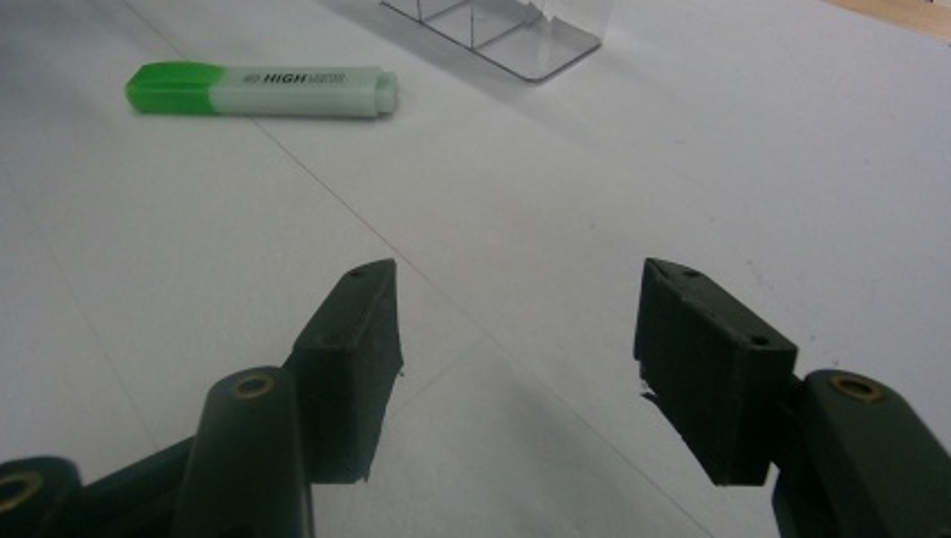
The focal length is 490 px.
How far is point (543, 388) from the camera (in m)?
0.145
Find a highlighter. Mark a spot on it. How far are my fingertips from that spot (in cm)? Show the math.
Where the fingertips would meet: pixel (513, 297), depth ≈ 11.2 cm
Highlighter: pixel (173, 86), depth ≈ 21.7 cm
Ahead = object depth - fingertip depth = 21.7 - 11.2 = 10.5 cm
Right of the fingertips ≈ -14.4 cm
Down from the fingertips ≈ -8.8 cm
Total distance = sqrt(ahead^2 + right^2 + down^2) = sqrt(10.5^2 + (-14.4)^2 + (-8.8)^2) = 19.9 cm
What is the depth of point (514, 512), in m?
0.125
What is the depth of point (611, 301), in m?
0.163
